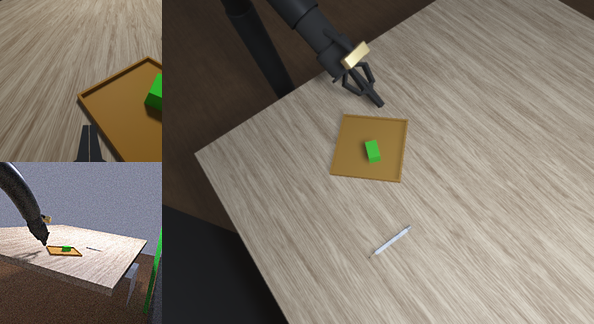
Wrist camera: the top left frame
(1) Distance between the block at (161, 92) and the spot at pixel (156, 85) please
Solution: 11 mm
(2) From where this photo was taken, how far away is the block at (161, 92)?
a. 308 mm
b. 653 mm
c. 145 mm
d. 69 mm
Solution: c
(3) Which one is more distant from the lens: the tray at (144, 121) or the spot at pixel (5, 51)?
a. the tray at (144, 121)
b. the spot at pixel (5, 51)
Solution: b
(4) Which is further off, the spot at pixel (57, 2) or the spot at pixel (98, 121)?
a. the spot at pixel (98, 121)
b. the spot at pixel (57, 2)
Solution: b
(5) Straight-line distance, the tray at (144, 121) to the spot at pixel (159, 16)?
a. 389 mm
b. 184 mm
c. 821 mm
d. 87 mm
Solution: a
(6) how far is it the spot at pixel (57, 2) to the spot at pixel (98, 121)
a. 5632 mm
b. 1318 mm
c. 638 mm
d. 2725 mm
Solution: c
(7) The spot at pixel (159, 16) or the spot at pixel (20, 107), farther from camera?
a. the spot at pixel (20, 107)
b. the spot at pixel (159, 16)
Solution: b
